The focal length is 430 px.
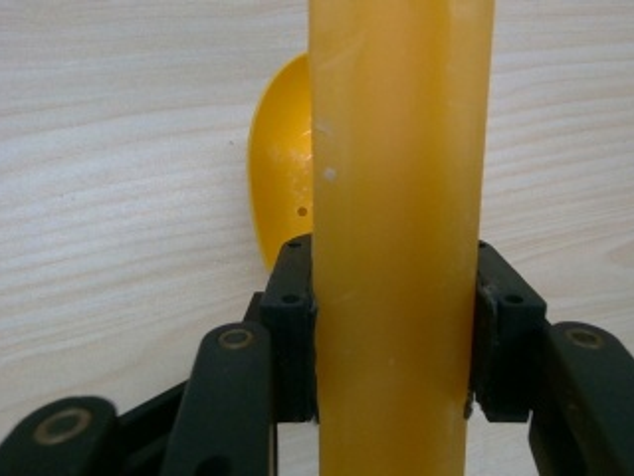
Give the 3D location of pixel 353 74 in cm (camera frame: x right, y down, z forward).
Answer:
(0.6, -2.6, 6.9)

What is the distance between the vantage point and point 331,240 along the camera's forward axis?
0.255 feet

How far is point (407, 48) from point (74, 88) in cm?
18.7

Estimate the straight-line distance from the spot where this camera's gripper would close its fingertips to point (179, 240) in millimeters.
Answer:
122

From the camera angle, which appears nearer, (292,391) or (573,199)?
(292,391)

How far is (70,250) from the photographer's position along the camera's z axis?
0.642ft

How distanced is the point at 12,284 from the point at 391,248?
0.18 metres

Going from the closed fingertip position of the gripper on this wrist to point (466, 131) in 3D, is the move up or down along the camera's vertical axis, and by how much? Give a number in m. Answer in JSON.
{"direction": "up", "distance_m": 0.026}

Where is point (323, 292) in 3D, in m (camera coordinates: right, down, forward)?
(0.001, 0.010, 0.081)

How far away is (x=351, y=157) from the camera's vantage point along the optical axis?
0.237 feet

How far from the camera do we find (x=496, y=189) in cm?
23.1

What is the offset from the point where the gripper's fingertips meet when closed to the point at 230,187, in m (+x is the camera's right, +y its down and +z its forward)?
(-0.059, -0.032, 0.096)

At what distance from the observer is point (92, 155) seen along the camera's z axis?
7.88 inches

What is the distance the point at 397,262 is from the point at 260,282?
14.0 centimetres

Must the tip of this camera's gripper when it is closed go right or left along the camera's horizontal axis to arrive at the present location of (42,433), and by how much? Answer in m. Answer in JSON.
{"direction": "left", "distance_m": 0.052}

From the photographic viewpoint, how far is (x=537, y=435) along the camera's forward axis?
7.0 centimetres

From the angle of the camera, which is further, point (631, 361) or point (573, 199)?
point (573, 199)

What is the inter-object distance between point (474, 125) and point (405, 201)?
0.71 inches

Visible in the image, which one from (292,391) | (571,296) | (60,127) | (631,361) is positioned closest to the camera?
(631,361)

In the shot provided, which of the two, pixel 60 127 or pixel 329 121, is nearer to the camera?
pixel 329 121

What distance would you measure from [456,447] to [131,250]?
0.16 meters

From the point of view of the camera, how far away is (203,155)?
0.682ft

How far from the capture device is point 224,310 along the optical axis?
204 mm

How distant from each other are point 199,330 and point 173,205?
0.193 ft

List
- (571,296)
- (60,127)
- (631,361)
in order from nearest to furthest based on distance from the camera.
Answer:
(631,361)
(60,127)
(571,296)

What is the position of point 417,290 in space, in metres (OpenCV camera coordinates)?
(0.018, 0.009, 0.075)

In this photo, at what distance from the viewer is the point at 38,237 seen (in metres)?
0.19
